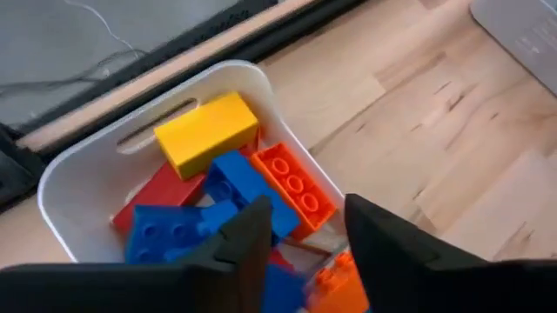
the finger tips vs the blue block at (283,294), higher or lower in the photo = Higher.
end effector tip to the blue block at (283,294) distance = 69 millimeters.
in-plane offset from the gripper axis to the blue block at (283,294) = Left 9 millimeters, down 65 millimeters.
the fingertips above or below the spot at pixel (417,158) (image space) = Below.
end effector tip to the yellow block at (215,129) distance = 95 millimeters.
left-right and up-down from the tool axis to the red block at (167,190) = Left 87 millimeters, down 29 millimeters.
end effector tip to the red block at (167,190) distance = 118 millimeters.
